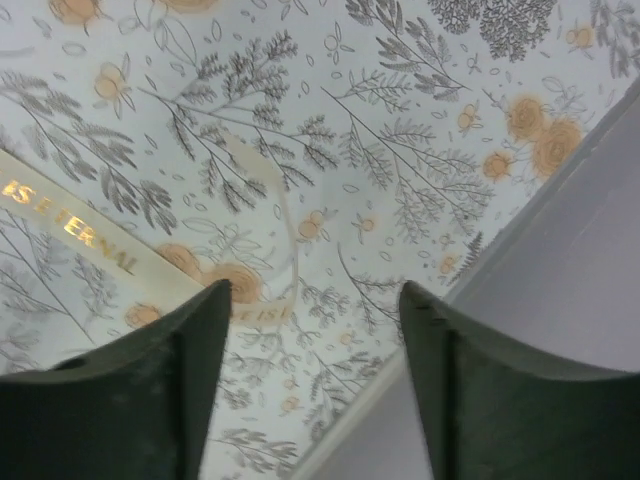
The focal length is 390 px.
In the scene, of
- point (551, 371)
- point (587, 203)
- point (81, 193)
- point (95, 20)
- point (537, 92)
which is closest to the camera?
point (551, 371)

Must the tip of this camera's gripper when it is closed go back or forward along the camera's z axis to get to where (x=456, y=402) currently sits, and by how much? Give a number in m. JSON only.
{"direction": "back", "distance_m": 0.046}

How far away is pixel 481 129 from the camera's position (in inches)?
10.80

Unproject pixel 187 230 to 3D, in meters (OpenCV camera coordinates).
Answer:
(-0.079, -0.007, 0.237)

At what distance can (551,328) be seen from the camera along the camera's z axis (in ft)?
0.952

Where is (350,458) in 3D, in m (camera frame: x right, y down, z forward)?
(0.029, 0.193, 0.346)

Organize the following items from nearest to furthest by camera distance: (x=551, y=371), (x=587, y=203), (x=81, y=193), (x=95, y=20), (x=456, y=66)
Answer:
(x=551, y=371) < (x=95, y=20) < (x=81, y=193) < (x=456, y=66) < (x=587, y=203)

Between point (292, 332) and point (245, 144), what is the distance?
13.5 centimetres

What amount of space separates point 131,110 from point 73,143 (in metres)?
0.035

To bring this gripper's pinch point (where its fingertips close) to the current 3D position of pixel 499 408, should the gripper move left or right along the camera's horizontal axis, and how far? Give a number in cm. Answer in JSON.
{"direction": "right", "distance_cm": 3.9}

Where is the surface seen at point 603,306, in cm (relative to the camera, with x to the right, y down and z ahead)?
(20.0, 4.6, 27.2)

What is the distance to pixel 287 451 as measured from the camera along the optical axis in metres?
0.316

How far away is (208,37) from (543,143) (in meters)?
0.247

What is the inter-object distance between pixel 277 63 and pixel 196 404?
0.183 metres

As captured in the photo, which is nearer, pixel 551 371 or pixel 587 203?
pixel 551 371

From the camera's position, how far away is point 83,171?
0.211m

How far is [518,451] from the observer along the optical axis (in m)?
0.073

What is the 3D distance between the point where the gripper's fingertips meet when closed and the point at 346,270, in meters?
0.131

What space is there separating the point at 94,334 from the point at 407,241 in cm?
21.6

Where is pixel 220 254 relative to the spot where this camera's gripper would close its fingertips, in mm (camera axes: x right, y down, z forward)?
(-60, -9, 99)

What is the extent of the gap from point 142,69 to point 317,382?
0.788 ft

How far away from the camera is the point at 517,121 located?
0.281m

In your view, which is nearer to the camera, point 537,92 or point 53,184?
point 53,184

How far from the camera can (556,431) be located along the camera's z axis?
61mm

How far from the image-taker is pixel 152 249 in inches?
9.24

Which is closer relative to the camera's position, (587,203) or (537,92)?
(537,92)

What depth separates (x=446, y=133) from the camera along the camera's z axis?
267 millimetres
